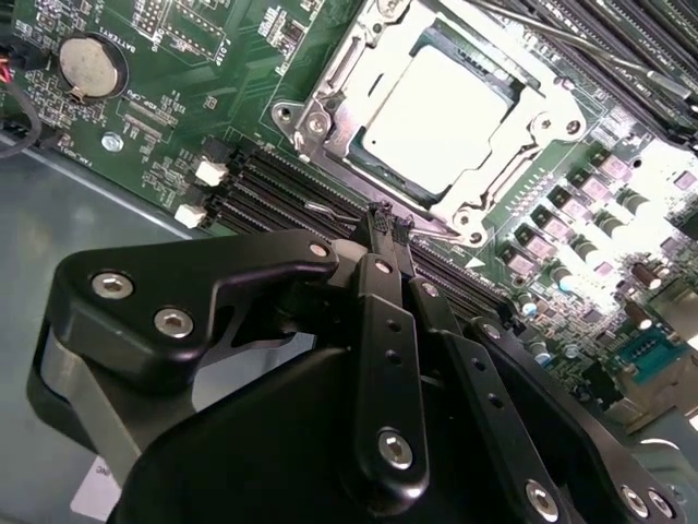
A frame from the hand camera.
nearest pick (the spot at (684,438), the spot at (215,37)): The spot at (215,37).
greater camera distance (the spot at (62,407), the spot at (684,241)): The spot at (684,241).
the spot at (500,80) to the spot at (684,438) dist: 170 millimeters.
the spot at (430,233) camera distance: 185 millimeters.
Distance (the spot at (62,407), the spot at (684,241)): 228 millimeters.
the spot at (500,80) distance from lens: 152 millimeters.
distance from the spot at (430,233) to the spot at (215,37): 111 millimeters.
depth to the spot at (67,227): 172 millimeters.
